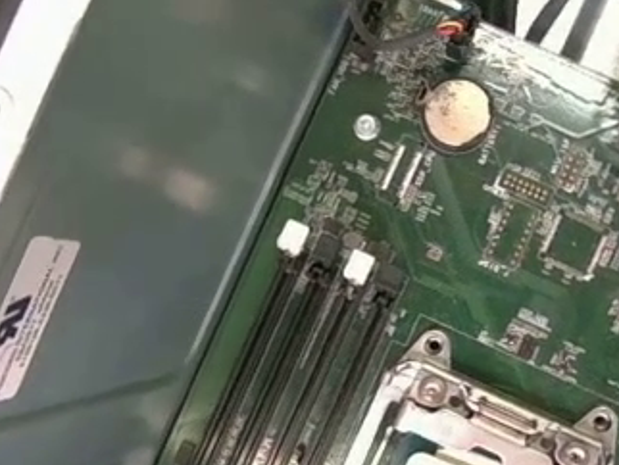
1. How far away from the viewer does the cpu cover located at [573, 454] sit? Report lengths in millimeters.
roughly 211 mm
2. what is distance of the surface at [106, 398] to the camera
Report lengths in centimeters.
roughly 18.4 cm
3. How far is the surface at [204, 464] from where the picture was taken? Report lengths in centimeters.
roughly 23.4 cm
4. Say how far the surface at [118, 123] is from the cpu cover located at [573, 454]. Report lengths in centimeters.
roughly 15.6 cm
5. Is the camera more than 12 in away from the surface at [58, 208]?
no
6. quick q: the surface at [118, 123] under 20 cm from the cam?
yes
